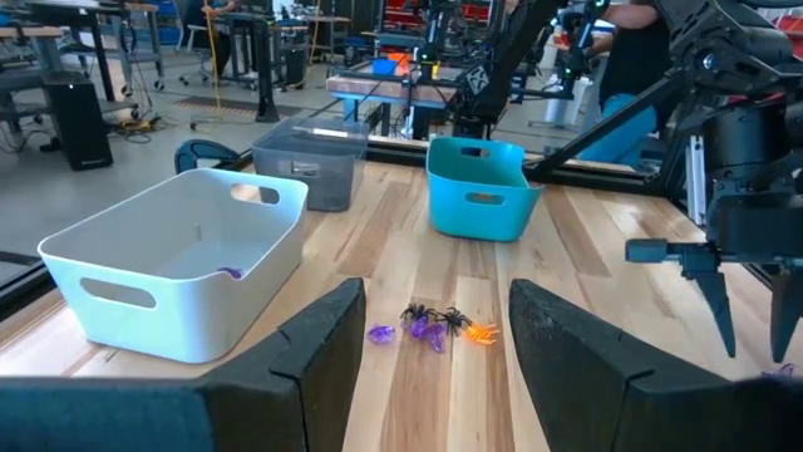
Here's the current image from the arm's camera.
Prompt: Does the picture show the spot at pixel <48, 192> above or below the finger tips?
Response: above

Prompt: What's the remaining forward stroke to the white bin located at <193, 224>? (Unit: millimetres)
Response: 321

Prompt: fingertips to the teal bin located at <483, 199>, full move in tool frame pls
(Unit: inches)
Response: 3.4 right, 3.1 down, 15.3 forward

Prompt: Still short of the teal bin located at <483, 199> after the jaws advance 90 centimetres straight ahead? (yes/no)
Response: no

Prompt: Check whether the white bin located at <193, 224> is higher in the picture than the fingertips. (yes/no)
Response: yes

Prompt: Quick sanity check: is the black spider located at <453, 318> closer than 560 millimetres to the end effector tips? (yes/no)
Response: yes

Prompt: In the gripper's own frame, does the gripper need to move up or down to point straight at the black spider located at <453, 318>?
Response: down

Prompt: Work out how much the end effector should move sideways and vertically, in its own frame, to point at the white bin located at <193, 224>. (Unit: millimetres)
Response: 242 left, 90 down

